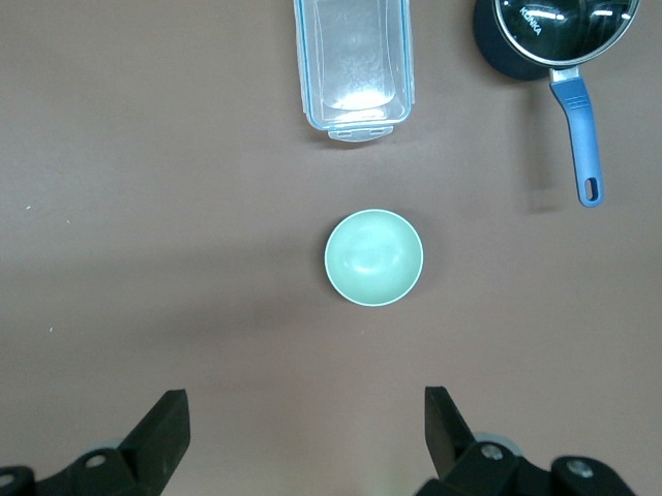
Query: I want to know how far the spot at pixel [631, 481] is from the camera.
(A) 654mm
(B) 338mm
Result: (A) 654mm
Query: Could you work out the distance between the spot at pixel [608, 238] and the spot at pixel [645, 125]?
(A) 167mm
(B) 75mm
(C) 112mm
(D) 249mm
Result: (A) 167mm
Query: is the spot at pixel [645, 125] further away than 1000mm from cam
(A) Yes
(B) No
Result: (B) No
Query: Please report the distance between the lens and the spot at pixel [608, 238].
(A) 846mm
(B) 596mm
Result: (B) 596mm
